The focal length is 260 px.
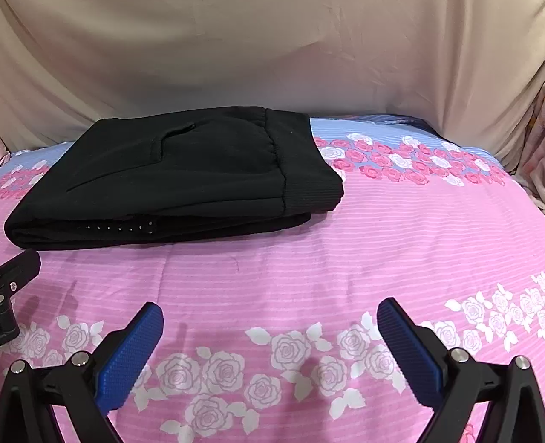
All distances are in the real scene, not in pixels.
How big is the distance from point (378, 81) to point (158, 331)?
1.466 ft

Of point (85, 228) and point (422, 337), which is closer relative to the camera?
point (422, 337)

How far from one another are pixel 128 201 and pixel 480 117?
1.816 feet

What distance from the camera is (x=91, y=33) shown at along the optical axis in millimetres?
241

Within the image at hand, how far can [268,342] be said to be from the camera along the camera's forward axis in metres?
0.15

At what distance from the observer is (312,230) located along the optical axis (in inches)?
9.08

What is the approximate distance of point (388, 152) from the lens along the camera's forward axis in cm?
36.1

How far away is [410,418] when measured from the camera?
105 millimetres

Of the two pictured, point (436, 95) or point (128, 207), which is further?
point (436, 95)

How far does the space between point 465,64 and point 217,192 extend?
1.451 ft

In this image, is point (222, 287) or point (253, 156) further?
point (253, 156)

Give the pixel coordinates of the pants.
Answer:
(185, 178)

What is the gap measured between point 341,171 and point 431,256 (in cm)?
15.2

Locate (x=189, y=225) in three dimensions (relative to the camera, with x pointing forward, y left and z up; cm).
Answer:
(20.1, 6.5, -0.3)

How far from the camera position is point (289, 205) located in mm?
194

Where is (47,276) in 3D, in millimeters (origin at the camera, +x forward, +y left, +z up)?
(170, 203, -48)

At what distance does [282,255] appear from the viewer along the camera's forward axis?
0.21m

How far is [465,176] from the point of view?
0.34 metres
